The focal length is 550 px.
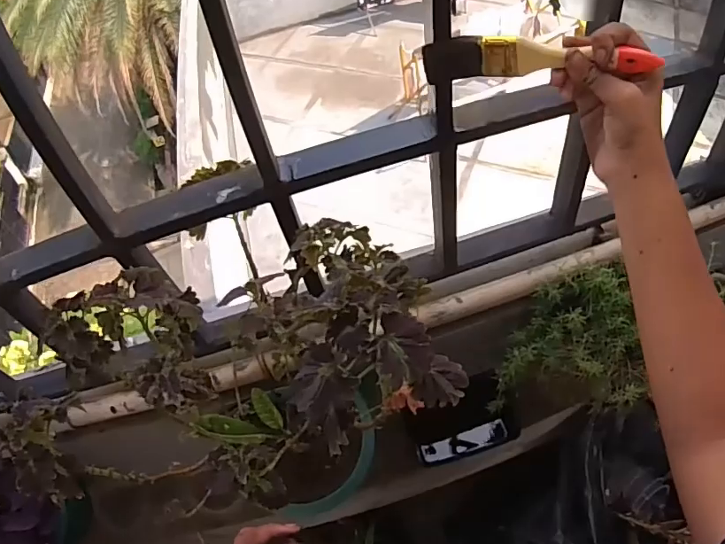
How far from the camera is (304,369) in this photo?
13.07 inches

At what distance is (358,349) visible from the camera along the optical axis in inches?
12.53

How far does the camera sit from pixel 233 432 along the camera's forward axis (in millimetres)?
531

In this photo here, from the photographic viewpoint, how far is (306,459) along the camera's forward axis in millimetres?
690

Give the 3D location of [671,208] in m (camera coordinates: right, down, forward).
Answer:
(0.218, -0.042, 0.340)

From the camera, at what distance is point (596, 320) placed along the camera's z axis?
662mm

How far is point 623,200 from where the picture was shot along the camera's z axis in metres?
0.371

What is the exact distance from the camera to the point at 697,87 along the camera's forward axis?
526 mm

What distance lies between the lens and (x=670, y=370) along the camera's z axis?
0.349 metres

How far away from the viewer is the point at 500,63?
0.388 m

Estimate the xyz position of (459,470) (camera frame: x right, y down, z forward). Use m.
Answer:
(0.164, 0.367, 0.945)
